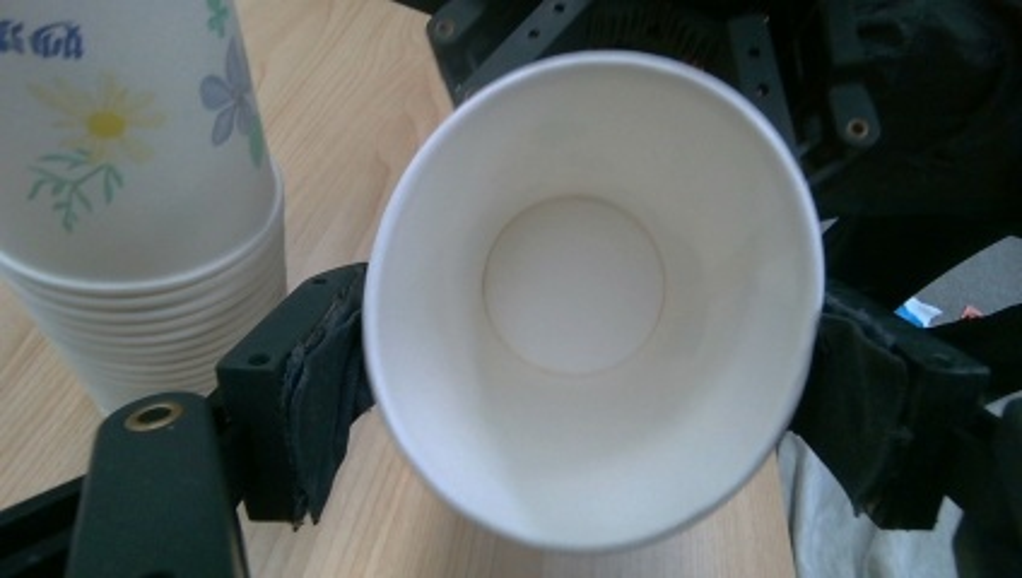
In order to be centred horizontally, the top cup at (136,174) would have to be shifted to the right.
If the top cup at (136,174) were picked up and set down at the white paper cup at (594,282), it would have traveled across the image to the right.
Sliding the white paper cup at (594,282) over to the top cup at (136,174) would move it in the image in this vertical direction: up.
